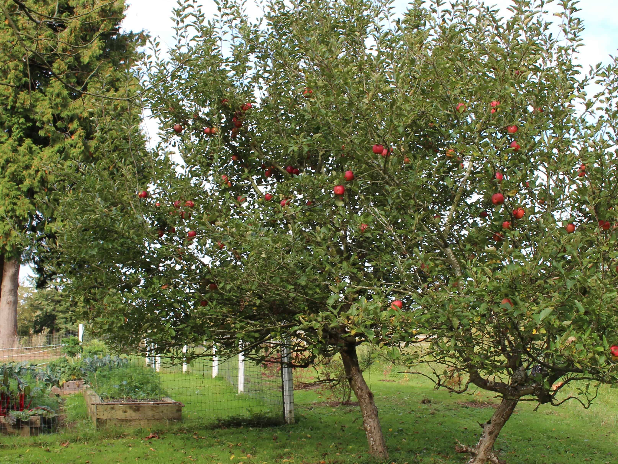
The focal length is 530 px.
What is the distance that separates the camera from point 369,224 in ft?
13.5

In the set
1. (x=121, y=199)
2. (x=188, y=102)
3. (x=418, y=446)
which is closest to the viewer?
(x=121, y=199)

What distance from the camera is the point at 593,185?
11.4 feet

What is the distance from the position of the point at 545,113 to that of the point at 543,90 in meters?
0.24

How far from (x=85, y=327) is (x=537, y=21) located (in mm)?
5006

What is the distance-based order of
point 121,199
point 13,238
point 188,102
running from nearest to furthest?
1. point 121,199
2. point 188,102
3. point 13,238

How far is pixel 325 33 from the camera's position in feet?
15.2

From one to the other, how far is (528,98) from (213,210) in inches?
102

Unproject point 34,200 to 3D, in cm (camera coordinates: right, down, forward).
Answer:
(-821, -95, 1582)

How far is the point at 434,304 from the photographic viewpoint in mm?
3309

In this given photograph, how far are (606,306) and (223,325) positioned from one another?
3.11 metres

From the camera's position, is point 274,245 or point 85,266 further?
point 85,266

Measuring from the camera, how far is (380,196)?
4239 millimetres

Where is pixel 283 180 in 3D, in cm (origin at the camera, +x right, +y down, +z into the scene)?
(-27, -53, 548)

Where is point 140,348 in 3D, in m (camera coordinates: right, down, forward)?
(-1.62, 1.12, 5.12)

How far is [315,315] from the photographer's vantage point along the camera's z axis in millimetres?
4532

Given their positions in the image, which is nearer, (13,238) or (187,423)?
(187,423)

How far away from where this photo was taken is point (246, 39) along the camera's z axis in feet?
17.4

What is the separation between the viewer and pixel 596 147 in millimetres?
3502

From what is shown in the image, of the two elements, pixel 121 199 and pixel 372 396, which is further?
pixel 372 396

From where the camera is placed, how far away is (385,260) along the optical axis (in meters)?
4.17

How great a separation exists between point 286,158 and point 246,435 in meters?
3.85

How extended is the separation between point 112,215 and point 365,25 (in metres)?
2.83
